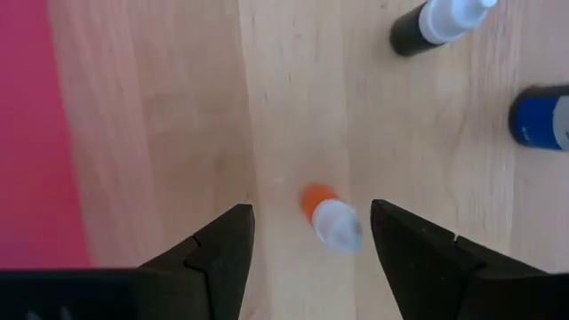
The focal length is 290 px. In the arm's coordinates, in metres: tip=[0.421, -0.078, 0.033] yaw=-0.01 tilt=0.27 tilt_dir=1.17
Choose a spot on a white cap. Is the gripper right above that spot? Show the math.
White cap: at (449, 17)
Where the gripper would land: (296, 189)
Gap right in the image ≈ 0.048 m
Gap up in the image ≈ 0.070 m
Image right, in the arm's axes = (cos(yaw), sin(yaw)) = (cos(-0.01), sin(-0.01)) = (1.000, -0.010)
Image up, in the arm's axes = (-sin(yaw), cos(yaw)) = (0.010, 1.000)
Move = gap right · image right + gap up · image up = 0.048 · (1.000, -0.010) + 0.070 · (0.010, 1.000) = (0.049, 0.070) m
Target = tip + move = (0.421, -0.078) + (0.049, 0.070) = (0.470, -0.008) m
Distance to move = √(0.049² + 0.070²) = 0.085 m
Lined up (within 0.02 m)? 0.085 ≥ 0.02, so no
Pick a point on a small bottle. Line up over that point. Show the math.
Small bottle: at (332, 217)
Where the gripper would land: (296, 189)
Gap right in the image ≈ 0.008 m
Gap up in the image ≈ -0.004 m
Image right, in the arm's axes = (cos(yaw), sin(yaw)) = (cos(-0.01), sin(-0.01)) = (1.000, -0.010)
Image up, in the arm's axes = (-sin(yaw), cos(yaw)) = (0.010, 1.000)
Move = gap right · image right + gap up · image up = 0.008 · (1.000, -0.010) + (-0.004) · (0.010, 1.000) = (0.008, -0.004) m
Target = tip + move = (0.421, -0.078) + (0.008, -0.004) = (0.429, -0.082) m
Distance to move = √(0.008² + (-0.004)²) = 0.009 m
Lined up before moving (within 0.02 m)? 0.009 < 0.02, so yes
